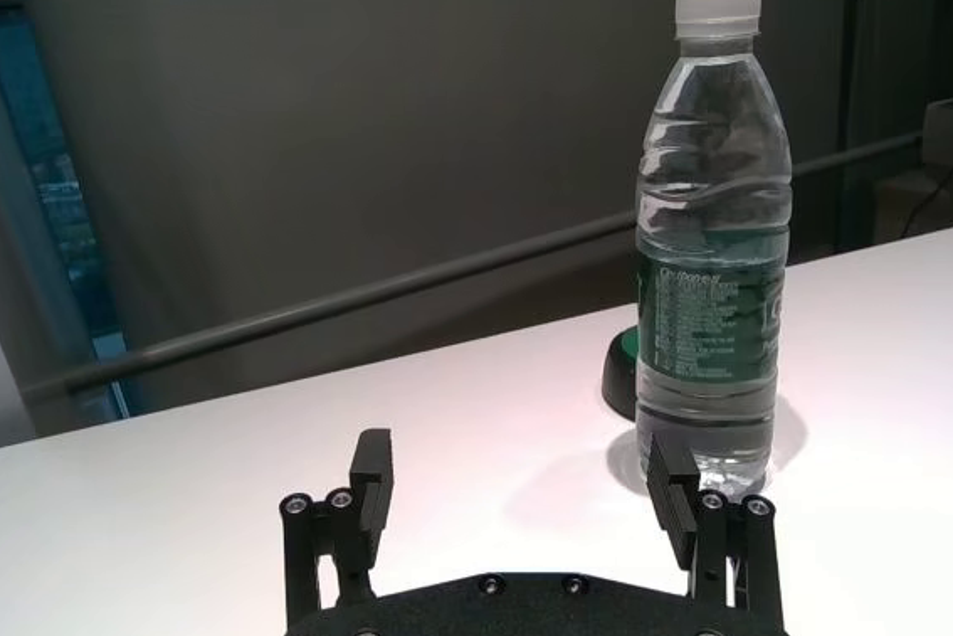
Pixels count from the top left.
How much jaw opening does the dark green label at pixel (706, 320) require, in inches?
It measures about 2.1 in.
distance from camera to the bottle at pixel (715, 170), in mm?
234 mm from the camera.
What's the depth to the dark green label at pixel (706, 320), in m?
Roughly 0.250 m.
